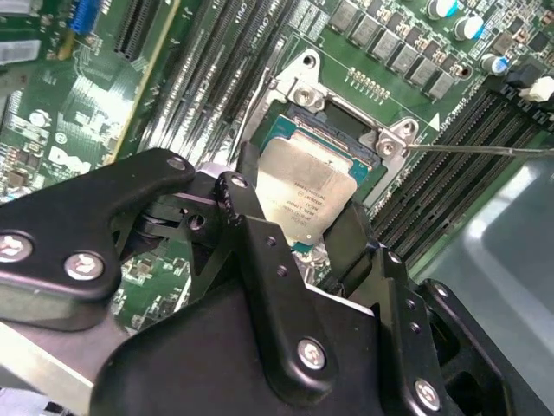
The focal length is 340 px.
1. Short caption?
Robot gripper working over a computer circuit board
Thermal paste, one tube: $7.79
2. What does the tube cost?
$7.79
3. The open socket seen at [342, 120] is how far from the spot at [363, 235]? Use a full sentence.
The open socket seen at [342, 120] lies at a distance from the spot at [363, 235] of about 5.9 centimeters.
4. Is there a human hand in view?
No, none visible.
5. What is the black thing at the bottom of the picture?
It is a robot gripper with black fingers and silver screws.
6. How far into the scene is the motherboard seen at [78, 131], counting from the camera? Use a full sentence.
The camera is separated from the motherboard seen at [78, 131] by 16.0 centimeters.
